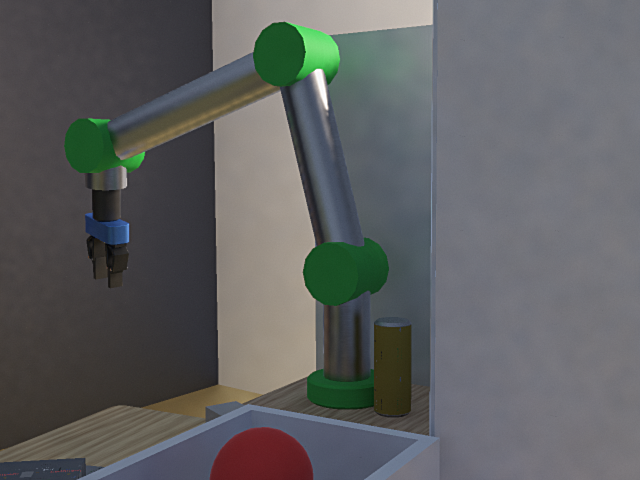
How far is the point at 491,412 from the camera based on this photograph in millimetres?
698

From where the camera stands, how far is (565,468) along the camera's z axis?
0.694 metres

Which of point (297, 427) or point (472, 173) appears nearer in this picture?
point (472, 173)

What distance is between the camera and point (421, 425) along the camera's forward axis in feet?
3.623

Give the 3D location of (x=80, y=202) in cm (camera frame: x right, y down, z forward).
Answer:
(-113.3, -17.7, 385.6)

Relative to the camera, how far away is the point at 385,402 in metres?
1.136

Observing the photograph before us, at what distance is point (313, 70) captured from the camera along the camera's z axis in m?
1.195

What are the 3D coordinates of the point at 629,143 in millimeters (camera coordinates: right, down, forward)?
(252, -78, 663)

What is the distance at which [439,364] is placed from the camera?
0.700m

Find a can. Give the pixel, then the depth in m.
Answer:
(392,366), 1.128 m

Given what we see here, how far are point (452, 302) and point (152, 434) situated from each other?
0.544 meters

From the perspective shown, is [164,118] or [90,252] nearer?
[164,118]

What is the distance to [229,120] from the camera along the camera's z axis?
174.66 inches

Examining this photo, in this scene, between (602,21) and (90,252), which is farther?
(90,252)

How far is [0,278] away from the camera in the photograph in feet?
11.661

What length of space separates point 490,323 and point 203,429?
26.8 centimetres

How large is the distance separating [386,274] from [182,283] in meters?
3.274

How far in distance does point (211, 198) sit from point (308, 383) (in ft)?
11.132
